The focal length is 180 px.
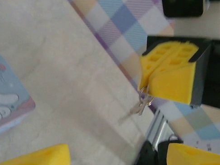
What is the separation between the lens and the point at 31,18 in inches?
21.64

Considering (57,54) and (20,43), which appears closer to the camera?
(20,43)

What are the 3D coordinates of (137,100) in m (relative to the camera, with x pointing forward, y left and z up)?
(0.719, -0.113, -0.073)

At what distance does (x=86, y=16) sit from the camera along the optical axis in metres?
0.799

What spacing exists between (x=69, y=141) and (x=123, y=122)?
0.712ft

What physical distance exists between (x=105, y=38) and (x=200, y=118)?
0.534 meters

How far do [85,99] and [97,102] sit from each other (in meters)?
0.044

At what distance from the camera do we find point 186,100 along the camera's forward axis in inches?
5.33

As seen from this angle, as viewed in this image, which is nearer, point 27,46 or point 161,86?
point 161,86

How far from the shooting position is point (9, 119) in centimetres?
29.0

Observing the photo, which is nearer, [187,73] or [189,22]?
[187,73]

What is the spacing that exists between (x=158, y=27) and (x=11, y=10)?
1.622ft

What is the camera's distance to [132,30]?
72.9 cm

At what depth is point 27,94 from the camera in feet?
1.093

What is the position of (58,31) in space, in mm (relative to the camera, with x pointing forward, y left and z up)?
(603, 171, 170)

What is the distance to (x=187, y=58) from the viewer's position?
137 millimetres

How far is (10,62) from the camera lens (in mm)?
426

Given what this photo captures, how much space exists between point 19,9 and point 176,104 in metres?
0.674

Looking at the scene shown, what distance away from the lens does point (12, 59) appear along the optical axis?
1.427 feet

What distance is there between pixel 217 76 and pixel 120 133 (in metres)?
0.425

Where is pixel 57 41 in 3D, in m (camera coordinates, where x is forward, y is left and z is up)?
(0.574, 0.169, 0.132)

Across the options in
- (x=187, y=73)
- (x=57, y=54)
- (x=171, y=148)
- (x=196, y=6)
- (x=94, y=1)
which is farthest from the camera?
(x=94, y=1)

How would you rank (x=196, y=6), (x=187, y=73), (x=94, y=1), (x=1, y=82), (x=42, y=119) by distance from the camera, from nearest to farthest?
(x=187, y=73)
(x=196, y=6)
(x=1, y=82)
(x=42, y=119)
(x=94, y=1)
